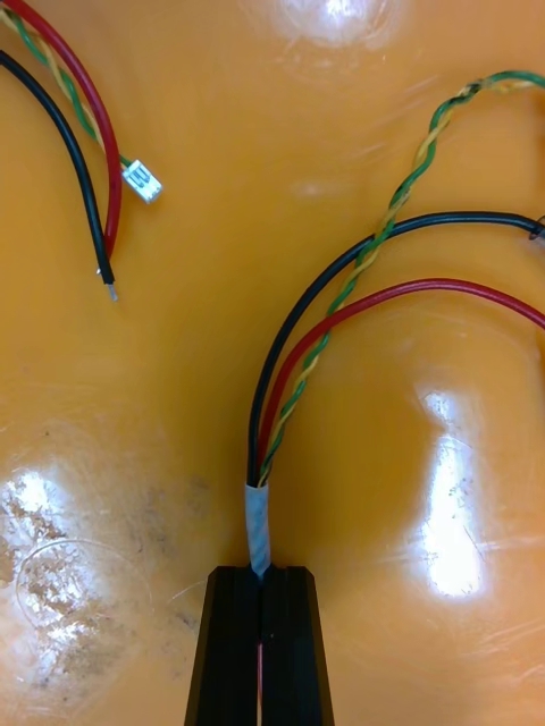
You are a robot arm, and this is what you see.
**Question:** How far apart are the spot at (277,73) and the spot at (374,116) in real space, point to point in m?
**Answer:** Roughly 0.017m.

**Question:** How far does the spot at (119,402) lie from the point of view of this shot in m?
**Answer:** Roughly 0.088m.

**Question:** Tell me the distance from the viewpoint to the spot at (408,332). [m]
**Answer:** Roughly 0.082m.

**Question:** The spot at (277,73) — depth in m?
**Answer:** Roughly 0.071m.

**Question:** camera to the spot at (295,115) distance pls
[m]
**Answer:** Roughly 0.072m.

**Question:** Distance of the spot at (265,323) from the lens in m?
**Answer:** Roughly 0.082m.

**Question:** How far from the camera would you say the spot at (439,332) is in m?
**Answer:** Roughly 0.082m.

